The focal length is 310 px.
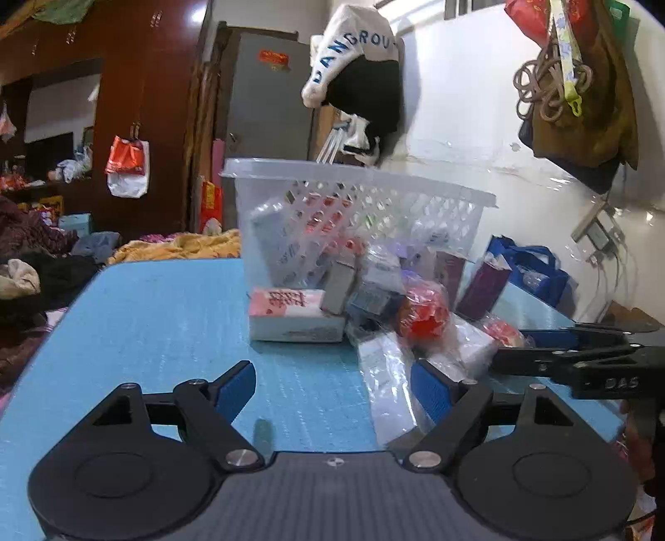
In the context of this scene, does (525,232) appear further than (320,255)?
Yes

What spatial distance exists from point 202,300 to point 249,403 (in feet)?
0.475

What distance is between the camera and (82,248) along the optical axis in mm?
1014

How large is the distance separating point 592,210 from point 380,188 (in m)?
0.646

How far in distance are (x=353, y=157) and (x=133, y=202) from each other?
1678mm

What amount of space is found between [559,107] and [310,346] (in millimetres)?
619

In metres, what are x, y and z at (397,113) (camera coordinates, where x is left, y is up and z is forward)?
(-0.310, 0.869, 1.279)

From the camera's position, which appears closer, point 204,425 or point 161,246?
point 204,425

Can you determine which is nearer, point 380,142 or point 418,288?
point 418,288

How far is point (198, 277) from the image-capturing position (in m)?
0.325

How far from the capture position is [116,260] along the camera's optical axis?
96.6 centimetres

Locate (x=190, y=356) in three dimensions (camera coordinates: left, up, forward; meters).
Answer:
(0.100, -0.043, 0.200)

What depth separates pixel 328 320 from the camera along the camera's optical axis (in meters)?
0.218

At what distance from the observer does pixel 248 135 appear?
2.367m

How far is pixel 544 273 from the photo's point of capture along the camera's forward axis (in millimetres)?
691

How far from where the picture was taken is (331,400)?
0.597 feet

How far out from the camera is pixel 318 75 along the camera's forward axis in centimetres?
105.0
